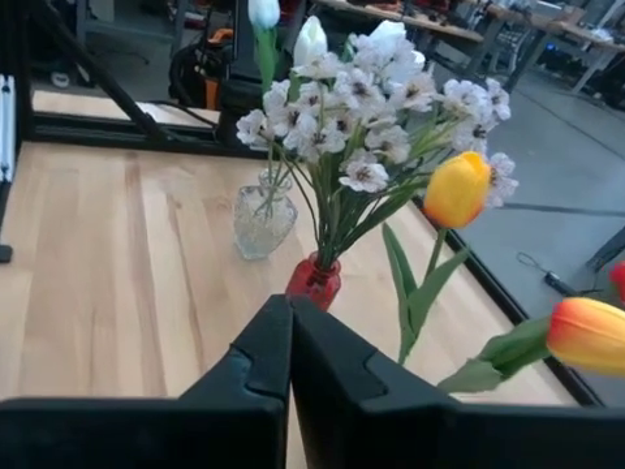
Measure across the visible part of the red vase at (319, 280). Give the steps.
Real span ≈ 5.4 cm
Edge pixels: (294, 269), (339, 290)
Apparent span = √((339 − 294)² + (290 − 269)²) = 50 px
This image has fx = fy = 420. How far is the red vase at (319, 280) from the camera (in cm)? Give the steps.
Distance = focal length × real span ÷ apparent span = 420 × 5.4 ÷ 50 = 45.4 cm
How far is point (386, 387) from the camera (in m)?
0.061
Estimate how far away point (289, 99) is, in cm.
35.7
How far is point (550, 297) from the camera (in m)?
2.179
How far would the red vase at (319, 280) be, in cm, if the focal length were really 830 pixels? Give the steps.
Distance = focal length × real span ÷ apparent span = 830 × 5.4 ÷ 50 = 89.6 cm
